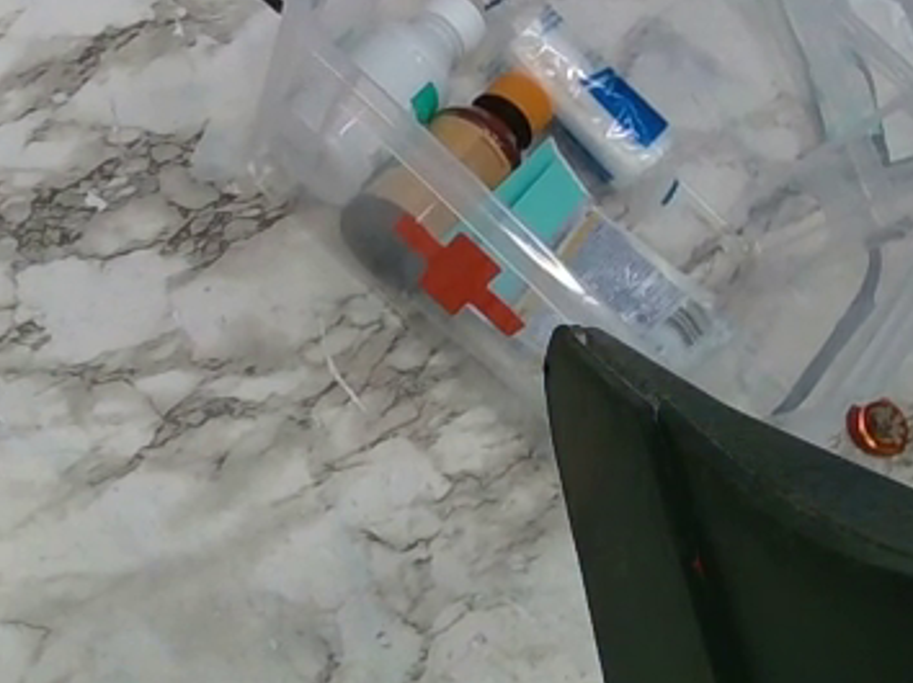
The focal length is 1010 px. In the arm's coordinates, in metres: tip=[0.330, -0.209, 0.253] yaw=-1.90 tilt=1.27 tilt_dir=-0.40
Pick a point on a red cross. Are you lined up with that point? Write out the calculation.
Red cross: pixel (460, 271)
Going straight down, the gripper lands at: (149, 518)
Offset right in the image ≈ 0.097 m
Offset up in the image ≈ 0.077 m
Image right, in the arm's axes = (cos(yaw), sin(yaw)) = (cos(-1.90), sin(-1.90)) = (-0.323, -0.946)
Image up, in the arm's axes = (-sin(yaw), cos(yaw)) = (0.946, -0.323)
Move = offset right × image right + offset up × image up = 0.097 × (-0.323, -0.946) + 0.077 × (0.946, -0.323) = (0.042, -0.117) m
New position = tip + move = (0.330, -0.209) + (0.042, -0.117) = (0.372, -0.326) m
Length of the move = √(0.042² + (-0.117)²) = 0.124 m
Lined up (within 0.02 m)? 0.124 ≥ 0.02, so no
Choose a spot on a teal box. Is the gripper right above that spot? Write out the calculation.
Teal box: pixel (537, 192)
Going straight down, the gripper lands at: (149, 518)
Offset right in the image ≈ 0.140 m
Offset up in the image ≈ 0.121 m
Image right, in the arm's axes = (cos(yaw), sin(yaw)) = (cos(-1.90), sin(-1.90)) = (-0.323, -0.946)
Image up, in the arm's axes = (-sin(yaw), cos(yaw)) = (0.946, -0.323)
Move = offset right × image right + offset up × image up = 0.140 × (-0.323, -0.946) + 0.121 × (0.946, -0.323) = (0.069, -0.172) m
New position = tip + move = (0.330, -0.209) + (0.069, -0.172) = (0.399, -0.381) m
Length of the move = √(0.069² + (-0.172)²) = 0.185 m
Lined up (within 0.02 m)? 0.185 ≥ 0.02, so no
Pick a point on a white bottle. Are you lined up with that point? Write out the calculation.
White bottle: pixel (424, 60)
Going straight down, the gripper lands at: (149, 518)
Offset right in the image ≈ 0.095 m
Offset up in the image ≈ 0.172 m
Image right, in the arm's axes = (cos(yaw), sin(yaw)) = (cos(-1.90), sin(-1.90)) = (-0.323, -0.946)
Image up, in the arm's axes = (-sin(yaw), cos(yaw)) = (0.946, -0.323)
Move = offset right × image right + offset up × image up = 0.095 × (-0.323, -0.946) + 0.172 × (0.946, -0.323) = (0.132, -0.145) m
New position = tip + move = (0.330, -0.209) + (0.132, -0.145) = (0.462, -0.354) m
Length of the move = √(0.132² + (-0.145)²) = 0.196 m
Lined up (within 0.02 m)? 0.196 ≥ 0.02, so no
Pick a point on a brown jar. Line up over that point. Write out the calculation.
Brown jar: pixel (493, 125)
Going straight down, the gripper lands at: (149, 518)
Offset right in the image ≈ 0.124 m
Offset up in the image ≈ 0.149 m
Image right, in the arm's axes = (cos(yaw), sin(yaw)) = (cos(-1.90), sin(-1.90)) = (-0.323, -0.946)
Image up, in the arm's axes = (-sin(yaw), cos(yaw)) = (0.946, -0.323)
Move = offset right × image right + offset up × image up = 0.124 × (-0.323, -0.946) + 0.149 × (0.946, -0.323) = (0.101, -0.165) m
New position = tip + move = (0.330, -0.209) + (0.101, -0.165) = (0.431, -0.374) m
Length of the move = √(0.101² + (-0.165)²) = 0.193 m
Lined up before the move (within 0.02 m)? 0.193 ≥ 0.02, so no
